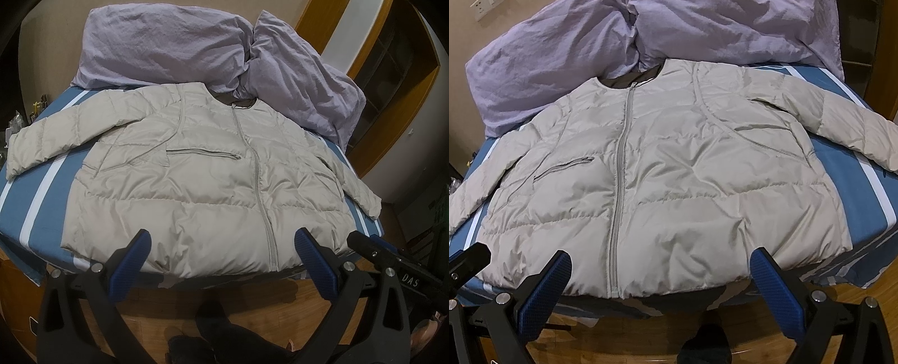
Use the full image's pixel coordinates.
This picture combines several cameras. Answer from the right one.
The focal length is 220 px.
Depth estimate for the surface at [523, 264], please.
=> about 201 millimeters
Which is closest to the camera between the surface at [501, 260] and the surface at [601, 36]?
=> the surface at [501, 260]
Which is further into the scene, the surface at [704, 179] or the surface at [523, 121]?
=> the surface at [523, 121]
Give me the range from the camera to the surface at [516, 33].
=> about 385 millimeters
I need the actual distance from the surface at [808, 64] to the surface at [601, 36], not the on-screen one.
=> about 617 millimeters
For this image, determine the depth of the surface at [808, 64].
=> about 520 millimeters
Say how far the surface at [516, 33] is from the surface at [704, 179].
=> about 646 millimeters
